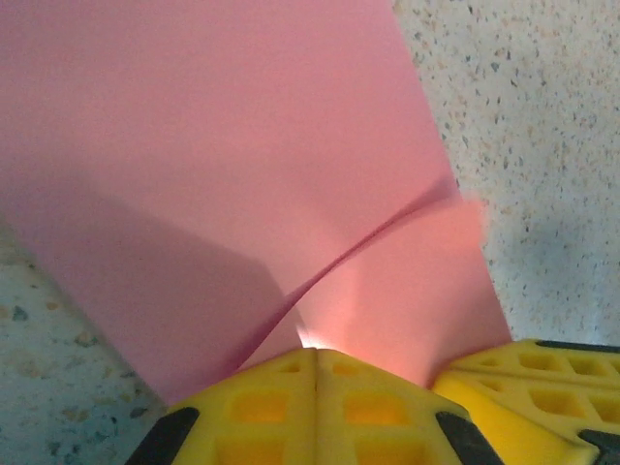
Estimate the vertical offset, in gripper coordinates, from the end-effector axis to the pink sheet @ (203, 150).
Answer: 5.2 cm up
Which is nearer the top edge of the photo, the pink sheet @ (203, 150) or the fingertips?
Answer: the pink sheet @ (203, 150)
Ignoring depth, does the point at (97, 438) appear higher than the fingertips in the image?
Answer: no
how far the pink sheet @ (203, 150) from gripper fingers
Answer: 5.8 cm
